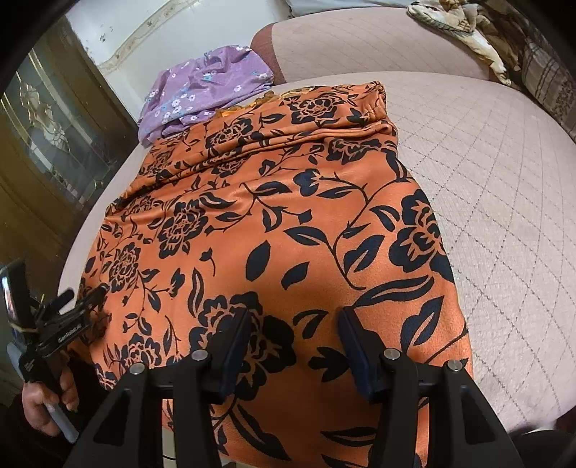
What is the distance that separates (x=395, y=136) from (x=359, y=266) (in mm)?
170

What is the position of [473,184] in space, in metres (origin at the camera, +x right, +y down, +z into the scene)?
(0.162, -0.060, 0.142)

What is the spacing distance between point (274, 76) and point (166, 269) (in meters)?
0.60

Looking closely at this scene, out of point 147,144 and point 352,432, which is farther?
point 147,144

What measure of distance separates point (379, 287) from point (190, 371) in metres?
0.10

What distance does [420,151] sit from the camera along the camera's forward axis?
7.23 inches

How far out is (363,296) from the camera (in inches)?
4.56

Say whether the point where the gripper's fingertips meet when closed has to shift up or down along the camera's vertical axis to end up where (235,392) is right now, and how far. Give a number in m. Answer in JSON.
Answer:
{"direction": "down", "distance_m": 0.046}

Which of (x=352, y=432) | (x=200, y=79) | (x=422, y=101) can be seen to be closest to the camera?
(x=352, y=432)

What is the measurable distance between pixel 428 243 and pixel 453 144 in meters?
0.16

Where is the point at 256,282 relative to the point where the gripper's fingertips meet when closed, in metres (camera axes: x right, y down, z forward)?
(-0.024, -0.017, 0.012)

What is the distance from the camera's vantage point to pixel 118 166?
0.84 m

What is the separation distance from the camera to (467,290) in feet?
0.35

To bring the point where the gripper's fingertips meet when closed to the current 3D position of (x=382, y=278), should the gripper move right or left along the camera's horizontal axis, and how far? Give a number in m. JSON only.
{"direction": "right", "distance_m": 0.049}

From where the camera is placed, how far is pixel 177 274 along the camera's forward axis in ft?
0.55

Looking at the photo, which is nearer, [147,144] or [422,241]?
[422,241]

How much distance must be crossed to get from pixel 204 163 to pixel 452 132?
1.067 feet

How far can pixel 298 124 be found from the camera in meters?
0.23

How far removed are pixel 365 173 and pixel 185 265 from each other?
164 mm

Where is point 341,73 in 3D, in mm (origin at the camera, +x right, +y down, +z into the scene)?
(130, -472, 437)

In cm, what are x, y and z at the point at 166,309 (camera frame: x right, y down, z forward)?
(-10.1, 4.6, 15.5)

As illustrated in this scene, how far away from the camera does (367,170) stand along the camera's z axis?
0.535 feet

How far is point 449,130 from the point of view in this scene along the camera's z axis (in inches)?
7.51

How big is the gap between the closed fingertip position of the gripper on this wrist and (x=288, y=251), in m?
0.04

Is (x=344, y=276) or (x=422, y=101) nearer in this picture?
(x=344, y=276)

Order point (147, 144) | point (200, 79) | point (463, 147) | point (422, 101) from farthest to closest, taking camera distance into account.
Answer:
1. point (147, 144)
2. point (200, 79)
3. point (422, 101)
4. point (463, 147)

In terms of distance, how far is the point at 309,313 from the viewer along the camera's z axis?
12.0cm
